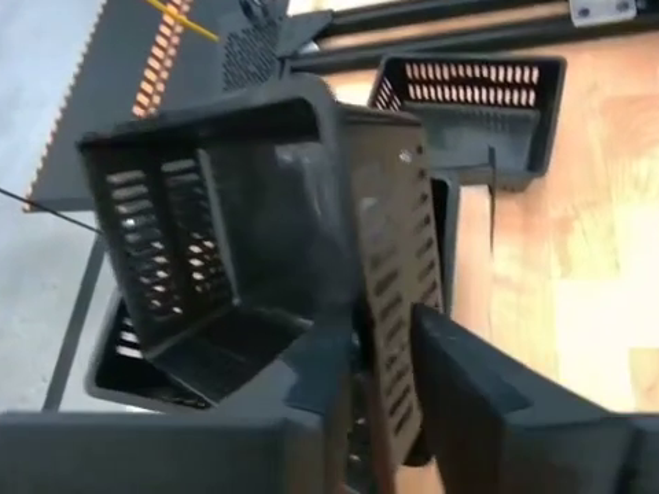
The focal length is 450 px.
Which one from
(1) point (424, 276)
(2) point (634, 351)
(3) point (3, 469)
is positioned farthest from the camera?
(2) point (634, 351)

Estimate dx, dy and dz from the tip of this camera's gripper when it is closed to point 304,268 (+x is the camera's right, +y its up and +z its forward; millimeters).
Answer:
(-24, 11, 85)

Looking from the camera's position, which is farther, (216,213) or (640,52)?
(640,52)

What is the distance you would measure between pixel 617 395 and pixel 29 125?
7.179 ft

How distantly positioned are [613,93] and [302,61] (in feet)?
0.969

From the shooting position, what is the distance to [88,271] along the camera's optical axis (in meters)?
1.496

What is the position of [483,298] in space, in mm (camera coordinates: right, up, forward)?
(71, -24, 203)

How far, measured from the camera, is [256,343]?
20.0 cm

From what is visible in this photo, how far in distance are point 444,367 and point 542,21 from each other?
0.425 metres

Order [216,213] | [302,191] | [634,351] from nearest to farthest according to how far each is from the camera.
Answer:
[302,191]
[216,213]
[634,351]

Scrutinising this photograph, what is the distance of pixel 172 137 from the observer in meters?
0.175

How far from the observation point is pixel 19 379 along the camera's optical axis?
1431 millimetres

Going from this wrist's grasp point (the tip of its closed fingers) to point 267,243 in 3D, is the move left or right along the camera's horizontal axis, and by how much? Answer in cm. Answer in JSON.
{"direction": "left", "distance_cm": 4.1}

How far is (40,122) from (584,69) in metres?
2.042

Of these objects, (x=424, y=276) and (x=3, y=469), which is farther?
(x=424, y=276)

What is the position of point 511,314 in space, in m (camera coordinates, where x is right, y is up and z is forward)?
(0.137, -0.051, 0.330)

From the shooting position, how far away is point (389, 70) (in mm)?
402

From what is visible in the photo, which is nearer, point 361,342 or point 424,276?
point 361,342

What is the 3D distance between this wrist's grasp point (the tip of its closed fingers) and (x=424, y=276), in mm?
33

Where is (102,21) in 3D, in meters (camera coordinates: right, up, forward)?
(-1.020, 1.014, 2.012)

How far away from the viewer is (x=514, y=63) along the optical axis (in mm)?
361

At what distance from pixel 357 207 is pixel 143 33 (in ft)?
7.068

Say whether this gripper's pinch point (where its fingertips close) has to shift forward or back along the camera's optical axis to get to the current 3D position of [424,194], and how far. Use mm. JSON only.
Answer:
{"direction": "forward", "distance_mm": 28}

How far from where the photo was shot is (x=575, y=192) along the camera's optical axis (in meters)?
0.347

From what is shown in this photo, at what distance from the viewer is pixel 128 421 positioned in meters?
0.036

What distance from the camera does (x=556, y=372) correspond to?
308mm

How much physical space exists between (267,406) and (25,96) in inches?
93.16
